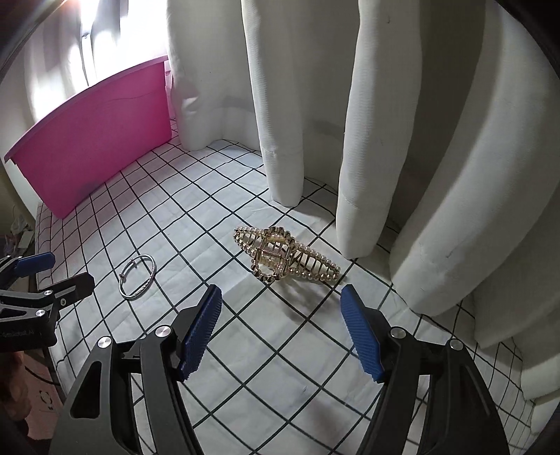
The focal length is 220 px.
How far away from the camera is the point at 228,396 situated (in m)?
0.133

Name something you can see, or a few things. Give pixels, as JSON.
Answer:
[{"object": "pink box", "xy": [95, 140]}]

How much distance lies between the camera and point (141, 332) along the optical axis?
0.157 meters

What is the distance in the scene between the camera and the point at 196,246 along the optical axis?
0.720 feet

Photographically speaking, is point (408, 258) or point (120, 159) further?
point (120, 159)

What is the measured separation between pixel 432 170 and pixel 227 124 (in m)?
0.337

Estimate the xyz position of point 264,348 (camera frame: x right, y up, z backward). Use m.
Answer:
(-0.014, -0.090, -0.160)

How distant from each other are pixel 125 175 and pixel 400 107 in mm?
418

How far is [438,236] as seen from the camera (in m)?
0.121

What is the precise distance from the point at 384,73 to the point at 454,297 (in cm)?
17.5

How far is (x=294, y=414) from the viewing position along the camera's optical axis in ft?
0.412

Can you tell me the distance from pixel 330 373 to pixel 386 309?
3.20 inches

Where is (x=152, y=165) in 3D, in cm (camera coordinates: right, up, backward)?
(-23.2, 13.1, -32.2)

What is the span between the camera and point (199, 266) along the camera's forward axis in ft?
0.671

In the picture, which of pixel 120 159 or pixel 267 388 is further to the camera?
pixel 120 159

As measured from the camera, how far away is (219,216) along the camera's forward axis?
0.246 meters

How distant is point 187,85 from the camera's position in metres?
0.253

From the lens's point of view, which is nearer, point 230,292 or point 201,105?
point 230,292
